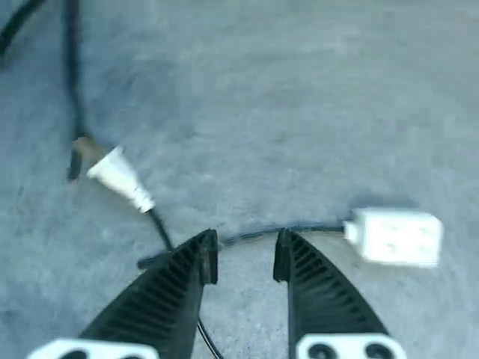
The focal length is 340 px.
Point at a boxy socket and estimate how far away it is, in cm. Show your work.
Position in the image: (394, 238)
Endpoints: (391, 264), (394, 208)
Span in the image = √((394 - 391)² + (264 - 208)²) = 56 px
Real span ≈ 3.6 cm
Distance from the camera = focal length · real span / span in the image = 340 · 3.6 / 56 = 21.9 cm
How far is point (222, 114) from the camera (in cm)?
21.2
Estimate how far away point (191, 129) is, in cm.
20.9
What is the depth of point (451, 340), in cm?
24.8
